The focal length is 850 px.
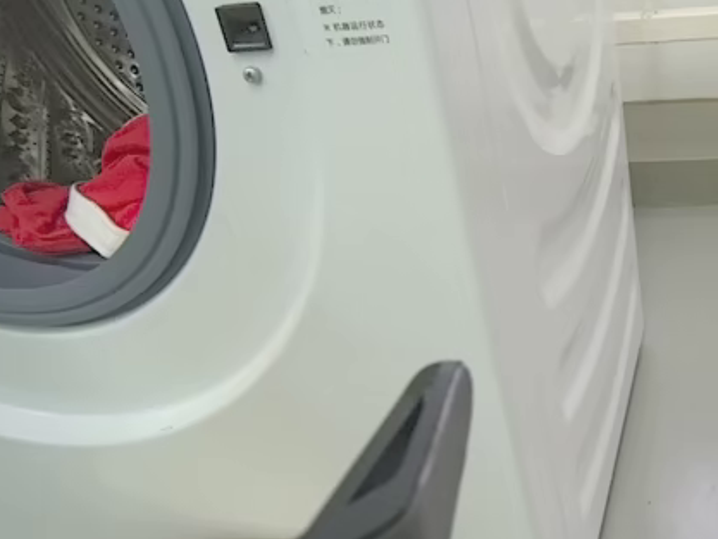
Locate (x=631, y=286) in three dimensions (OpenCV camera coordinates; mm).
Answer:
(279, 17, 864)

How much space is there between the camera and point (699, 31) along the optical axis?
4.036ft

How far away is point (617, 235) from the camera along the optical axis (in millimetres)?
782

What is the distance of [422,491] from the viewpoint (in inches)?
3.43

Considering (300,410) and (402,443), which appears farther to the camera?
(300,410)

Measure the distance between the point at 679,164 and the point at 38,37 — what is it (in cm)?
80.1

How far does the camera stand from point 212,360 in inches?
22.03

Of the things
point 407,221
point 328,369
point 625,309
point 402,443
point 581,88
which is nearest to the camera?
point 402,443

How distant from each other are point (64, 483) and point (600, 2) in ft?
1.814

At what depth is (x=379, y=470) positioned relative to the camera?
9.3cm

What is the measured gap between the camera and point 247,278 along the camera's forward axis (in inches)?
20.36

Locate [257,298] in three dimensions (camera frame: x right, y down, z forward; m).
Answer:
(-0.055, 0.017, 0.520)

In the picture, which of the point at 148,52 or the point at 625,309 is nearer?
the point at 148,52

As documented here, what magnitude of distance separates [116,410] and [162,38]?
26.6 cm

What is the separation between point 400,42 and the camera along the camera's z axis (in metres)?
0.387

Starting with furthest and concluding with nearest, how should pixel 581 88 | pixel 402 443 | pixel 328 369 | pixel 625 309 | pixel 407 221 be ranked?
pixel 625 309, pixel 581 88, pixel 328 369, pixel 407 221, pixel 402 443

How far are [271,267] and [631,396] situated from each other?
1.639ft

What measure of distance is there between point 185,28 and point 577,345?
0.339 meters

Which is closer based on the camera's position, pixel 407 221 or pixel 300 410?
pixel 407 221

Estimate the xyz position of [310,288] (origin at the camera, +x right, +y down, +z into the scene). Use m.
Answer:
(-0.024, 0.011, 0.477)

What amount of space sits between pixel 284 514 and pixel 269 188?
229 mm

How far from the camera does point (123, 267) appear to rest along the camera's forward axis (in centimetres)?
54.5

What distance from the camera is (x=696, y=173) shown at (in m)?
1.193
